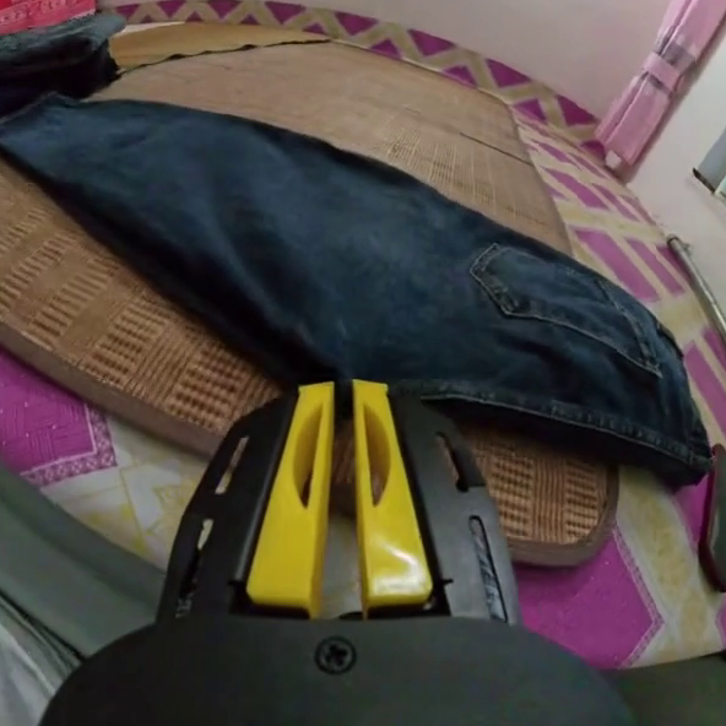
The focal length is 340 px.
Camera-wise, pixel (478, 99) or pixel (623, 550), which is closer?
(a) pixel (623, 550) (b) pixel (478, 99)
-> (a) pixel (623, 550)
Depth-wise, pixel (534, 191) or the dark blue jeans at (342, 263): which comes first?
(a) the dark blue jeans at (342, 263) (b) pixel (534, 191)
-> (a) the dark blue jeans at (342, 263)
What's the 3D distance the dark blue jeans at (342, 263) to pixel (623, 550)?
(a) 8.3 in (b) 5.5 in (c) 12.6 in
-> (c) 12.6 in
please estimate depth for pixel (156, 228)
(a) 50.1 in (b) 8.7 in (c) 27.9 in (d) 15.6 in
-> (b) 8.7 in
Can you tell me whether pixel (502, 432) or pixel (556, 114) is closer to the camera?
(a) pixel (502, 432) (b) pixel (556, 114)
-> (a) pixel (502, 432)
